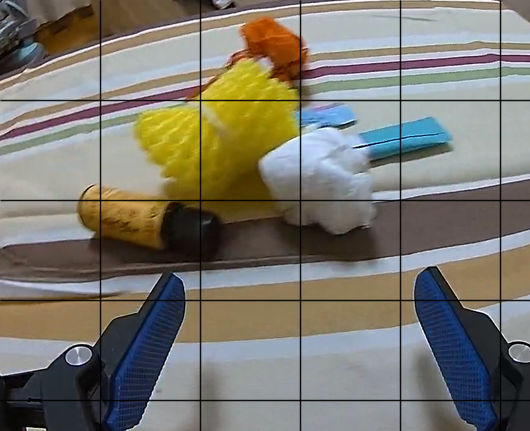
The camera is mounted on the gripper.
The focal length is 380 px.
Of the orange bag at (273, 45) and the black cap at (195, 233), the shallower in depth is the black cap.
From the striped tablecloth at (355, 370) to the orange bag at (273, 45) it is 176 millimeters.
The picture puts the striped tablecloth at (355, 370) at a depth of 127 millimeters.
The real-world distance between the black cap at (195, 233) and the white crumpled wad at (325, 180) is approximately 58 millimeters.
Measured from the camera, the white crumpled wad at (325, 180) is 140 millimeters away.
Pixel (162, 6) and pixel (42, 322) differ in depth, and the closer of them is pixel (42, 322).
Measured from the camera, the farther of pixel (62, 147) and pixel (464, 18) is pixel (464, 18).
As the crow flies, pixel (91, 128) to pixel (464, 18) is 330 millimeters.
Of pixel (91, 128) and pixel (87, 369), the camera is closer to pixel (87, 369).
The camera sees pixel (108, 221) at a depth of 165 millimeters.
